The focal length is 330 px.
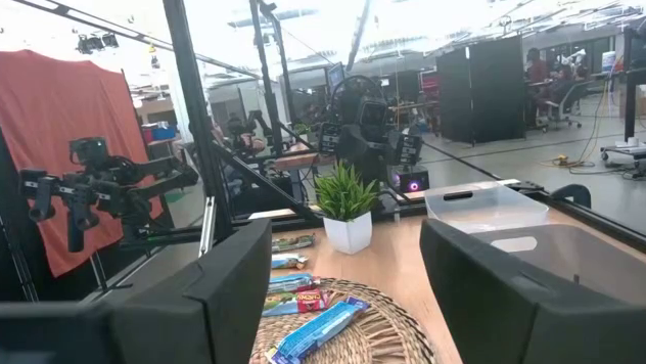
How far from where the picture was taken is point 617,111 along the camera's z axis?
4135 millimetres

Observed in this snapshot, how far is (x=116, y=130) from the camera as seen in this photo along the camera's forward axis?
2.726 meters

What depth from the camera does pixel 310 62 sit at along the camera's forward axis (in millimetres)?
4380

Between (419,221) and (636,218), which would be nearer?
(419,221)

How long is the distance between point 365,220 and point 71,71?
262.4cm

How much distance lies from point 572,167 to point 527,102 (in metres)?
1.461

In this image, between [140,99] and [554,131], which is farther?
[554,131]

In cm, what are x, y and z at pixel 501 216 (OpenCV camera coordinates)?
(33.7, 6.5, 62.6)

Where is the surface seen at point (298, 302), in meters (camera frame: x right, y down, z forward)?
(-0.033, 0.163, 0.447)

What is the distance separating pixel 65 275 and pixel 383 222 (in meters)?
1.906

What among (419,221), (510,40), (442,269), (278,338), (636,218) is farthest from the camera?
(510,40)

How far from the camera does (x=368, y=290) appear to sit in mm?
473

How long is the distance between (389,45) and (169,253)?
4451 millimetres

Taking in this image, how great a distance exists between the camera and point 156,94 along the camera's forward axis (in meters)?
4.322

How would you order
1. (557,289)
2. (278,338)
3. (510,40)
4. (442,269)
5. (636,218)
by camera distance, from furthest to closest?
(510,40), (636,218), (278,338), (442,269), (557,289)

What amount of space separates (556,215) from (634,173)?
148.04 inches

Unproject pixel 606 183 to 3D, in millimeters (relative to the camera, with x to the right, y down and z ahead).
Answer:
(2789, 15, 3247)

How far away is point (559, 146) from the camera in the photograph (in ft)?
14.354

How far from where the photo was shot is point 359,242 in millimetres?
610

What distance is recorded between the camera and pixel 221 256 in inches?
2.97

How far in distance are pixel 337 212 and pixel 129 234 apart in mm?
564

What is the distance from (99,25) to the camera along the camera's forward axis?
10.723ft

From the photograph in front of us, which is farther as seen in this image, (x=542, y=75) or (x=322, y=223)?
(x=542, y=75)
